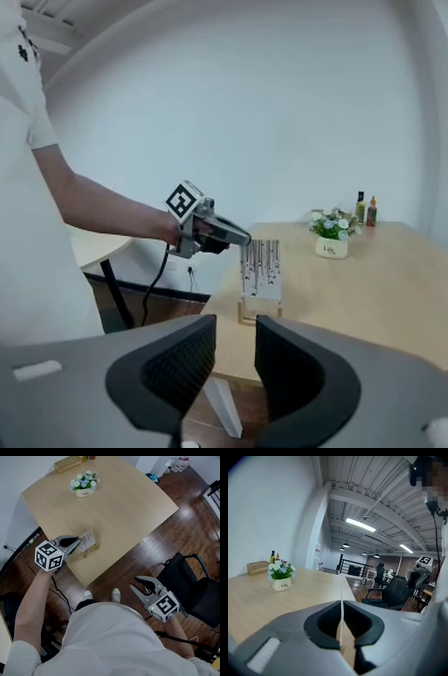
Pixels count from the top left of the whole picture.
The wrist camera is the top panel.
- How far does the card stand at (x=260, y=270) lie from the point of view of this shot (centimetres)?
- 36.7cm, roughly.
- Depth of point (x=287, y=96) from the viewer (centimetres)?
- 89.4cm from the camera.
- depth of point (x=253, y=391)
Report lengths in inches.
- About 29.0in from the camera.
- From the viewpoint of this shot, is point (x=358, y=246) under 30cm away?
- No
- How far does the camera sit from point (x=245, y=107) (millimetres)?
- Its depth is about 991mm.
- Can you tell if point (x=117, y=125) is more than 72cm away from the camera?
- Yes
